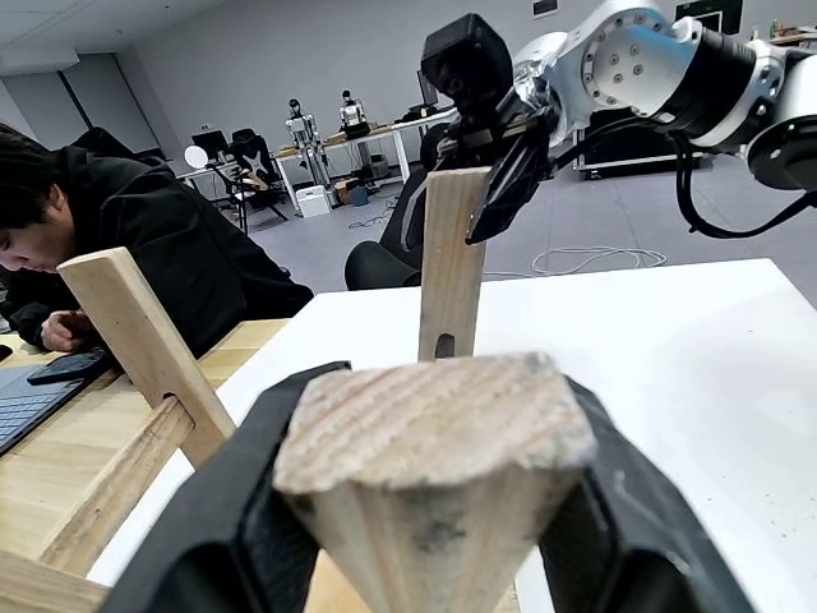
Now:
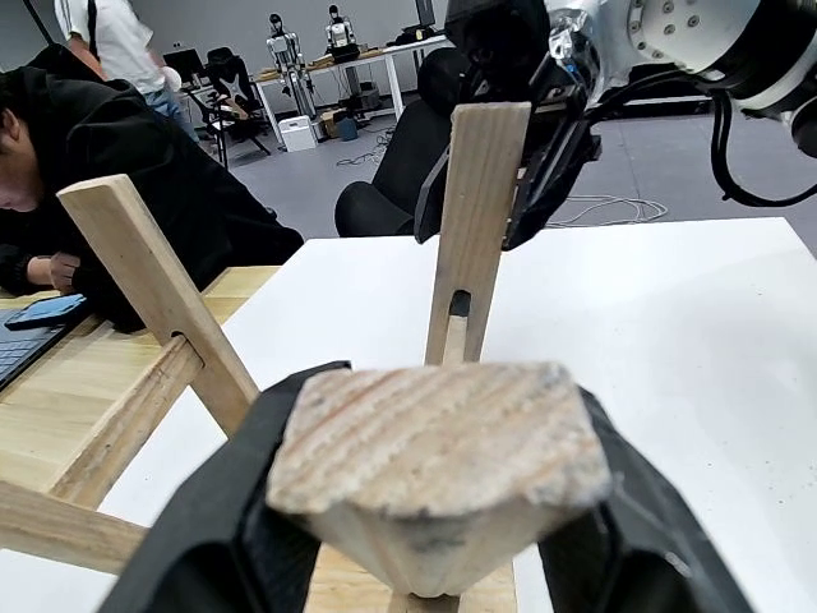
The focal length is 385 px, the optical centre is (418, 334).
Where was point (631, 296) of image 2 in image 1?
[623, 337]
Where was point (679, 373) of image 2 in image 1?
[675, 409]
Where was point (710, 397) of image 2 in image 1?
[706, 432]
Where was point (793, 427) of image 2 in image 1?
[792, 459]
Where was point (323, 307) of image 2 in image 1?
[328, 355]
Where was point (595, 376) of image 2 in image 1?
hidden
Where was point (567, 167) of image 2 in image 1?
moved
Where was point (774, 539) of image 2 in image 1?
[779, 574]
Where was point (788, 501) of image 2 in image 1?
[791, 534]
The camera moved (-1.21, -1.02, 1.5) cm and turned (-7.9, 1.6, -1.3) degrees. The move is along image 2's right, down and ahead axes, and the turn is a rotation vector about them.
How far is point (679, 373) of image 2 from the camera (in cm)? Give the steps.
Match in image 1: (675, 409)
Lens distortion: small
Without the rotation = (675, 409) rotated by (7.9, -1.6, 1.3) degrees = (654, 360)
Shift in x = 654 − 679 = -25 px
Pixels from centre = 654 − 418 = 236 px
Depth = (focal length × move right − pixels from centre × move ahead) ÷ shift = (385 × (-1.21) − 236 × 1.5) ÷ (-25) = (-465.85 − 354) ÷ (-25) = -819.85 ÷ (-25) = 32.8 cm
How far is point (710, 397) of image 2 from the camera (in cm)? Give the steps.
Match in image 1: (706, 432)
Lens distortion: small
Without the rotation = (706, 432) rotated by (7.9, -1.6, 1.3) degrees = (681, 382)
Shift in x = 681 − 710 = -29 px
Pixels from centre = 681 − 418 = 263 px
Depth = (focal length × move right − pixels from centre × move ahead) ÷ shift = (385 × (-1.21) − 263 × 1.5) ÷ (-29) = (-465.85 − 394.5) ÷ (-29) = -860.35 ÷ (-29) = 29.7 cm
